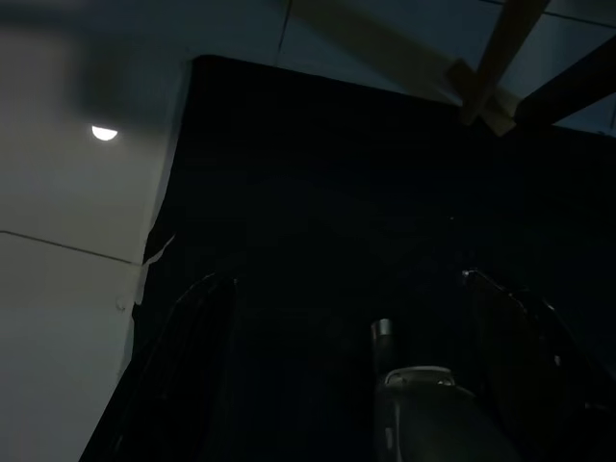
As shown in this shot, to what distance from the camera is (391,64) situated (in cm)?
69.4

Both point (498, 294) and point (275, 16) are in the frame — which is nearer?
point (498, 294)

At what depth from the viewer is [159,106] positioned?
27.09 inches

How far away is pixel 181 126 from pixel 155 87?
0.286 ft

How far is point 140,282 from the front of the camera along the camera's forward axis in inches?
25.80

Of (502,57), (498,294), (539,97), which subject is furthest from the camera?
(539,97)

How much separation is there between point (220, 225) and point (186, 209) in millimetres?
66

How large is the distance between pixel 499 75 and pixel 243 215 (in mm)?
448

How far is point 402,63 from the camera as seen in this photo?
69.4cm

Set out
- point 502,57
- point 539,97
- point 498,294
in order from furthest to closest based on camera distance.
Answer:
point 539,97 → point 502,57 → point 498,294

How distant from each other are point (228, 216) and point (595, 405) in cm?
64.6

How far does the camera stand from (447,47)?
2.276 ft

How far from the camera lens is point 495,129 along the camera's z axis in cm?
68.9

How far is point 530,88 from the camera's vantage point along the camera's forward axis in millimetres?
693

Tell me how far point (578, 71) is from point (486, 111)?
17.6 cm

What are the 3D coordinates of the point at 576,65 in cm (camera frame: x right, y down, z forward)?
(35.4, -22.2, 52.6)

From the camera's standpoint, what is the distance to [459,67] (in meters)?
0.690

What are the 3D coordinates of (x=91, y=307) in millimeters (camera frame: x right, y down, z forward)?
(-369, 129, 647)

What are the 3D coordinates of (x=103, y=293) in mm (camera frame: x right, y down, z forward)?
(-351, 105, 650)

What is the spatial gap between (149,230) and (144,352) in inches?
25.20

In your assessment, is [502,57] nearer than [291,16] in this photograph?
Yes

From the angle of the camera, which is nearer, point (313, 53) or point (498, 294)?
point (498, 294)

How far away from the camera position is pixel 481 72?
0.569 metres
